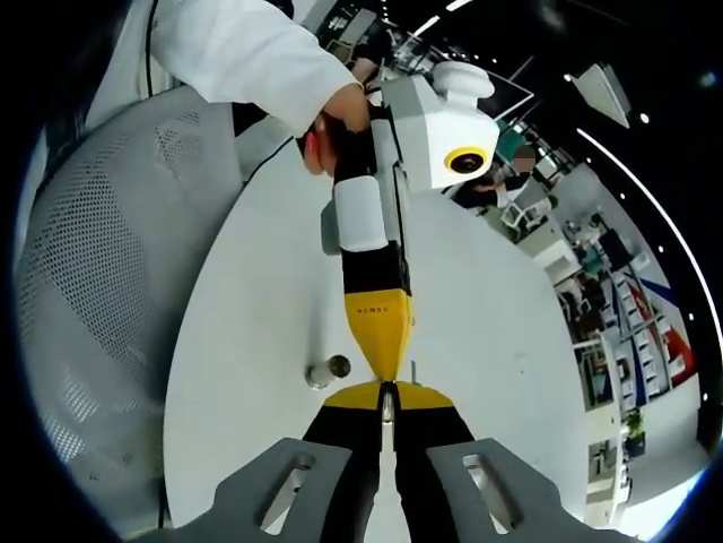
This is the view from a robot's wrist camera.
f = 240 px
Looking at this photo, would you say pixel 572,321 is nearer to the camera than pixel 506,272?
No
Looking at this photo, would you say pixel 484,207 is nearer to the camera than pixel 220,365?
No
Looking at this photo, would you say pixel 488,427 is nearer to the camera than pixel 440,402?
No
Please compute the straight-line distance between pixel 429,188 and pixel 506,272.
It comes to 56.5 cm.
